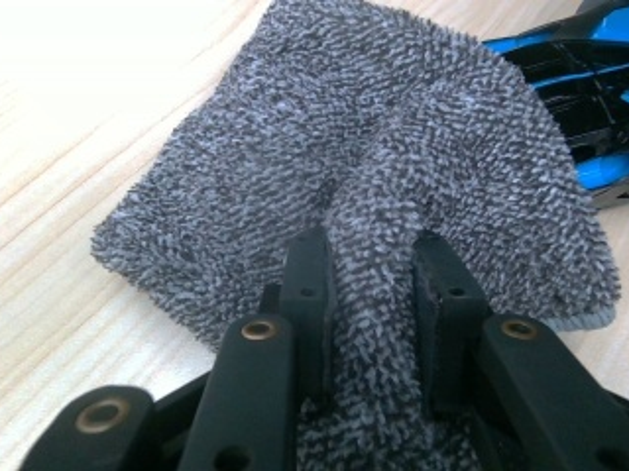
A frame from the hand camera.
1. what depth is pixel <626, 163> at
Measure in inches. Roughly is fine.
5 inches
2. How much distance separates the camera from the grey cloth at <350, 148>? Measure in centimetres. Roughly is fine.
11 centimetres
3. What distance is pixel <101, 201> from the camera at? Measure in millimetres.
148 millimetres
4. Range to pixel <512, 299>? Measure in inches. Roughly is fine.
4 inches
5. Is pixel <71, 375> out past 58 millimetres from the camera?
Yes
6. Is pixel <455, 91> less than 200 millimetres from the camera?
Yes
